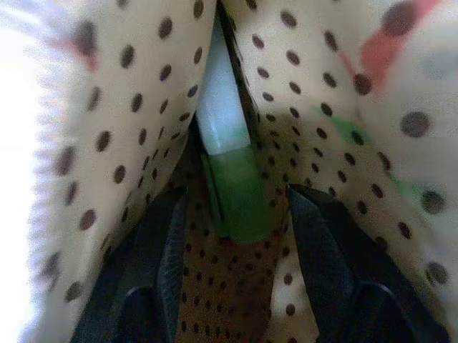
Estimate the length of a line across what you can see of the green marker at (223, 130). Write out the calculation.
Physical size: about 2.0 cm
Opposite edges: (200, 136), (247, 125)
Size in the image = sqrt((247 - 200)^2 + (136 - 125)^2) = 48 px
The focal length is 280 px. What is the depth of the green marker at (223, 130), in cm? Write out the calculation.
Distance = focal length * physical size / size in the image = 280 * 2.0 / 48 = 11.7 cm
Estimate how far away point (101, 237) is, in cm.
6.6
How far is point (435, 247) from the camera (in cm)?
6.2
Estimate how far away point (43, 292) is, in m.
0.06
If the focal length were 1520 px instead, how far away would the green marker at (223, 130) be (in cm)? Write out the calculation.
Distance = focal length * physical size / size in the image = 1520 * 2.0 / 48 = 63.3 cm
